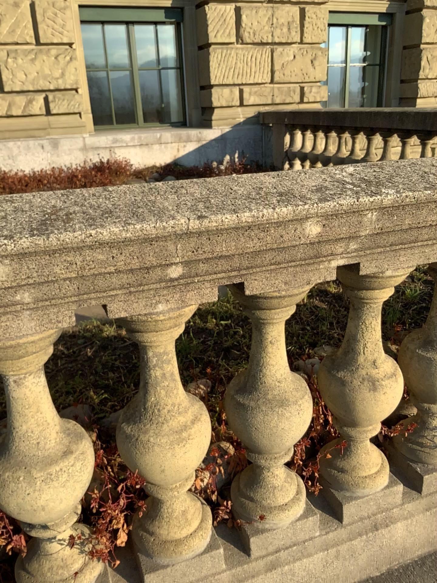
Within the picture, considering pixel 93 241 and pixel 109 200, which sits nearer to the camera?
pixel 93 241

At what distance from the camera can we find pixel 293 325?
6.70 ft

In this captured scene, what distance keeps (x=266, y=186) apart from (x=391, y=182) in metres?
0.24

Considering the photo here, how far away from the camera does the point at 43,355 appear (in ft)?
2.85

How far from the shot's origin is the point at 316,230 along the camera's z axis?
2.74 feet

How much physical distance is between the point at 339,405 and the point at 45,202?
807 millimetres

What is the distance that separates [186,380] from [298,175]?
1.00 metres

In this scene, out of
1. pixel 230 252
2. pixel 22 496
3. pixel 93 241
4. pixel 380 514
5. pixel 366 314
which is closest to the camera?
pixel 93 241

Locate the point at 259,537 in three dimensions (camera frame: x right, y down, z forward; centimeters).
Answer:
(10, 60, 116)

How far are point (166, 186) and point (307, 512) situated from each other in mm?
890

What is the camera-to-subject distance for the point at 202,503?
3.86 feet

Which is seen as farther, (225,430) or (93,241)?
(225,430)

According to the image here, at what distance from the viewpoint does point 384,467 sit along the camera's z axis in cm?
128

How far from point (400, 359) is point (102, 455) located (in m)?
1.06

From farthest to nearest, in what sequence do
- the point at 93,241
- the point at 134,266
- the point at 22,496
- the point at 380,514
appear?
the point at 380,514, the point at 22,496, the point at 134,266, the point at 93,241

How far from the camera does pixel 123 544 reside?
1077 mm

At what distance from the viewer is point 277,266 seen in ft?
2.94

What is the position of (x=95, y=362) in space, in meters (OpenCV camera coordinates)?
(-0.46, 0.29, 1.84)

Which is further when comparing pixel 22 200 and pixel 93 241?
pixel 22 200

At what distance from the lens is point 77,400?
62.5 inches

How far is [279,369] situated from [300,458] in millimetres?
336

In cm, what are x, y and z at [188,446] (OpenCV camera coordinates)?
(-6, 33, 99)

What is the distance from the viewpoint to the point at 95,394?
5.32 feet
